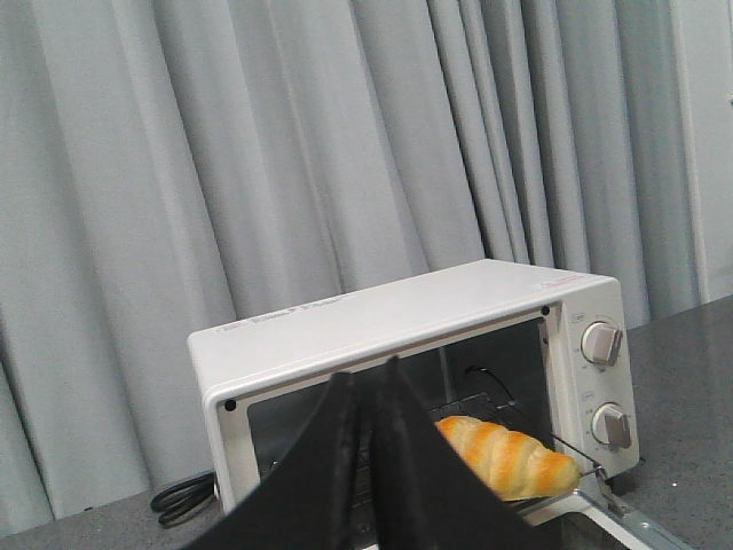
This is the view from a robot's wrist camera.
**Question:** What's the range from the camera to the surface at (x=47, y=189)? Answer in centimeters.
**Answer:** Approximately 63.0 cm.

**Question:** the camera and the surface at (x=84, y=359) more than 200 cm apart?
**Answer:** No.

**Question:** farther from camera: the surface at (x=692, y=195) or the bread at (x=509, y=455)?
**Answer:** The surface at (x=692, y=195).

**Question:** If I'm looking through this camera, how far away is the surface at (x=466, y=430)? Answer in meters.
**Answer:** Approximately 0.432 m.

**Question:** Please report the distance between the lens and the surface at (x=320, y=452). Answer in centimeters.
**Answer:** Approximately 8.1 cm.

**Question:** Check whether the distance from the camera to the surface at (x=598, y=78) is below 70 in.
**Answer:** Yes.

